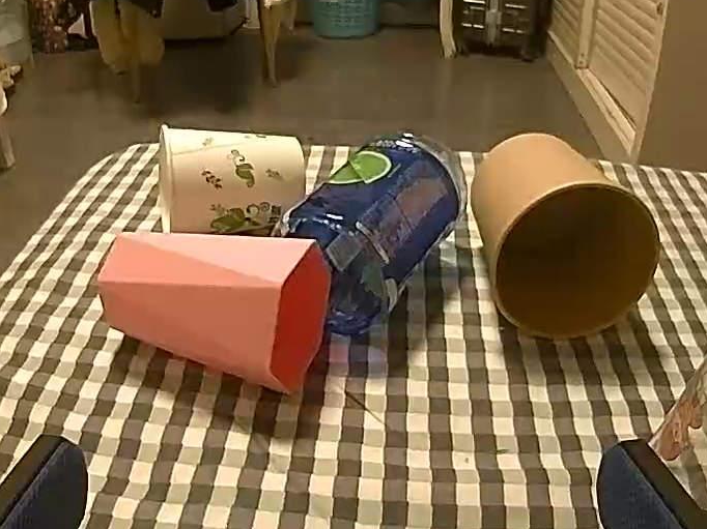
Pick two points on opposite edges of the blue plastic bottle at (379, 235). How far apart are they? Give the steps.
Real size ~ 6.1 cm
Opposite edges: (326, 180), (415, 271)
Apparent size = sqrt((415 - 326)**2 + (271 - 180)**2) = 127 px
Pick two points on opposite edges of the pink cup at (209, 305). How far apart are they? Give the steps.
Real size ~ 5.8 cm
Opposite edges: (203, 367), (218, 235)
Apparent size = sqrt((218 - 203)**2 + (367 - 235)**2) = 133 px
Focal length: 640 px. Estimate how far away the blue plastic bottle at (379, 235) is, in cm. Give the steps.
Distance = focal length * real size / apparent size = 640 * 6.1 / 127 = 30.7 cm
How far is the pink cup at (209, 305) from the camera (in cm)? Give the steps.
Distance = focal length * real size / apparent size = 640 * 5.8 / 133 = 27.9 cm
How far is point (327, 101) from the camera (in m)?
1.976
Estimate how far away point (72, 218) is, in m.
0.402
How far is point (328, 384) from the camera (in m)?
0.287
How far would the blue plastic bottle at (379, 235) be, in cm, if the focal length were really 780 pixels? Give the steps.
Distance = focal length * real size / apparent size = 780 * 6.1 / 127 = 37.5 cm
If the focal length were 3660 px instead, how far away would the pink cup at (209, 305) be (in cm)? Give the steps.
Distance = focal length * real size / apparent size = 3660 * 5.8 / 133 = 159.6 cm
